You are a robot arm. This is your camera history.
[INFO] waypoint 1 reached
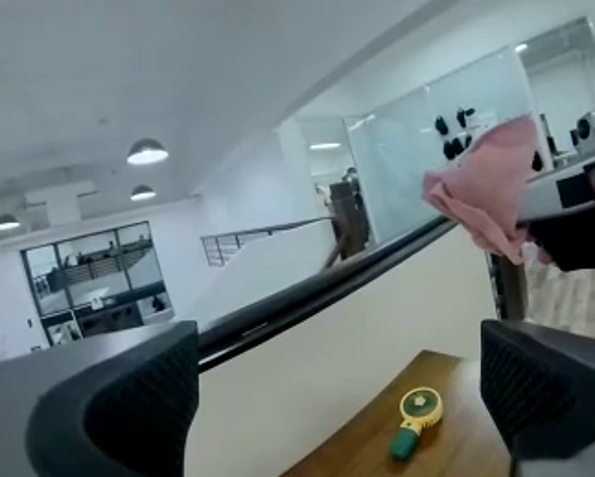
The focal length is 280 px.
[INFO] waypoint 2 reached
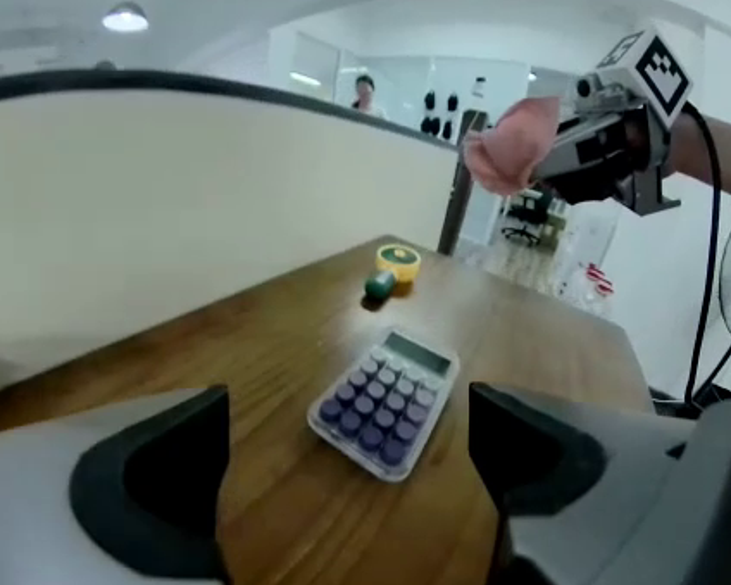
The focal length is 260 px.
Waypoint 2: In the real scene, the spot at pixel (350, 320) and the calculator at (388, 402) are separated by 0.15 metres, point to point.
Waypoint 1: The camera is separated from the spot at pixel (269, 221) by 4.20 metres.
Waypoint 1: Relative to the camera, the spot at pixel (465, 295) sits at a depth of 0.83 metres.
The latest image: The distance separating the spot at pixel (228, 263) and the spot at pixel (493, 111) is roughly 3.52 metres.
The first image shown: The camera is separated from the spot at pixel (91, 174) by 4.76 metres.
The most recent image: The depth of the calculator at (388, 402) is 0.22 metres.
